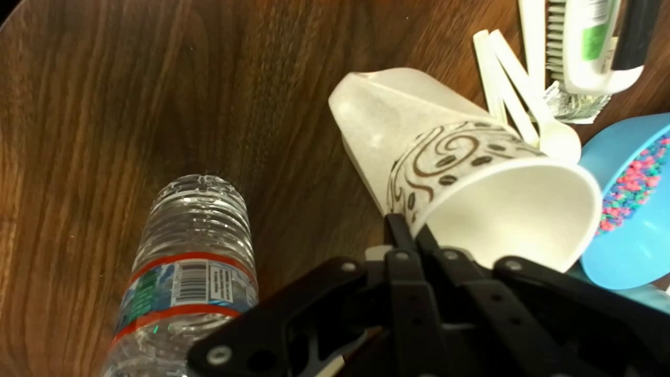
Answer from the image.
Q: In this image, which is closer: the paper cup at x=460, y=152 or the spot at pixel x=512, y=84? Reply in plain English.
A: The paper cup at x=460, y=152 is nearer.
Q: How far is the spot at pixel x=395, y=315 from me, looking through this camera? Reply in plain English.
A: I'd estimate 0.09 m.
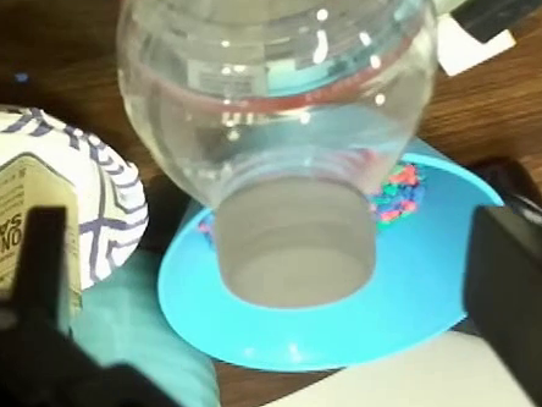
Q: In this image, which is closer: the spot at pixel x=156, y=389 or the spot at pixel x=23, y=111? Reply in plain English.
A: The spot at pixel x=156, y=389 is nearer.
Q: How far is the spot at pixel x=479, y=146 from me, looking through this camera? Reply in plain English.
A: I'd estimate 0.52 m.
